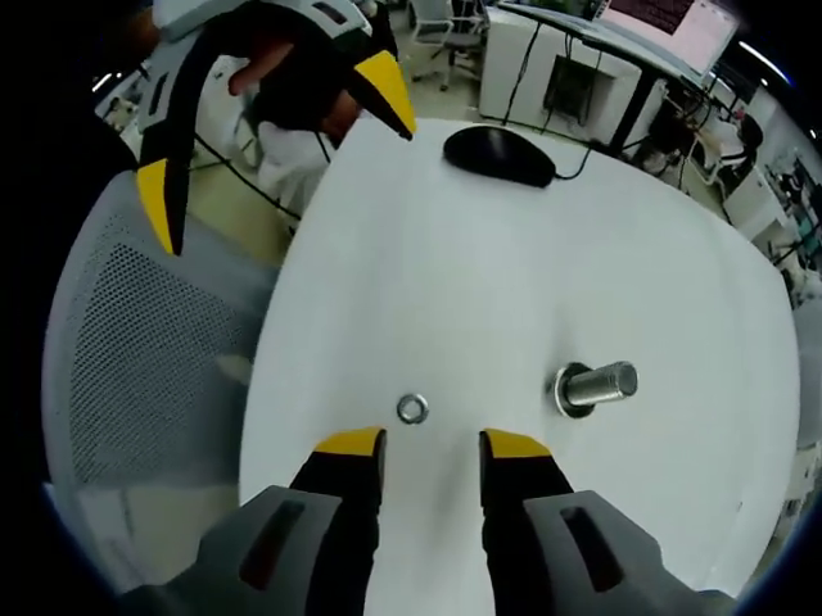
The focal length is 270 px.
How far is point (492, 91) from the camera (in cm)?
126.0
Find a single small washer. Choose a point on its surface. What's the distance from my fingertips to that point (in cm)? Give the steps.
Where the fingertips would meet: pixel (429, 439), depth: about 12.5 cm
Single small washer: pixel (411, 408), depth: about 16.0 cm
Forward = object depth - fingertip depth = 16.0 - 12.5 = 3.5 cm
Right of the fingertips: about -1.0 cm
Down from the fingertips: about -0.4 cm
Total distance = sqrt(forward^2 + right^2 + down^2) = sqrt(3.5^2 + (-1.0)^2 + (-0.4)^2) = 3.7 cm
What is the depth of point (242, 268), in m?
0.180
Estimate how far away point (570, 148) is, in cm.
25.1
